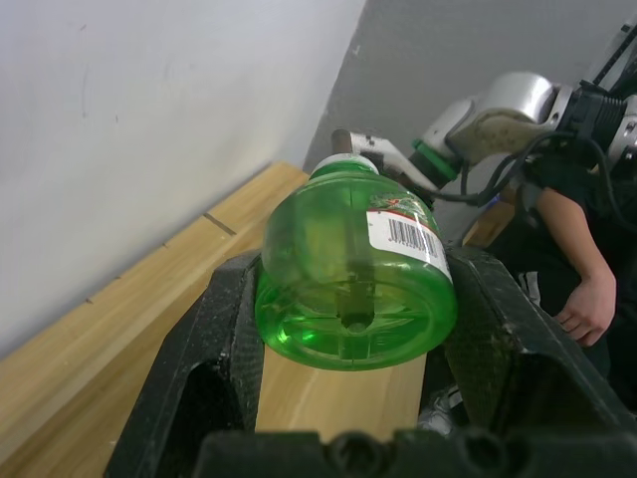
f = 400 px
| estimated width of the green bottle seen at 354,289 | 3.8 cm |
